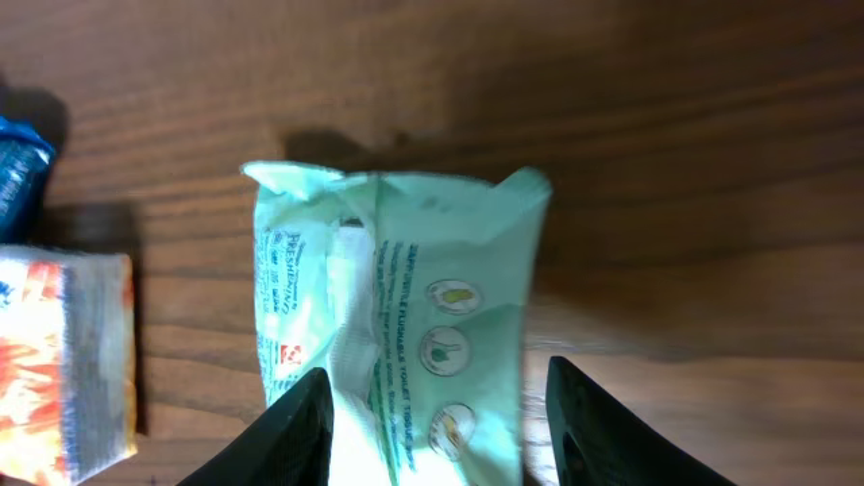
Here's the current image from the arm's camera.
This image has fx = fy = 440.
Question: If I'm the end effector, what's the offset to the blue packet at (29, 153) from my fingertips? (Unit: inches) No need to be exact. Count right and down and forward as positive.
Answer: (-5, -1, 3)

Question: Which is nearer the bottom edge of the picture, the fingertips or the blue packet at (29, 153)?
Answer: the fingertips

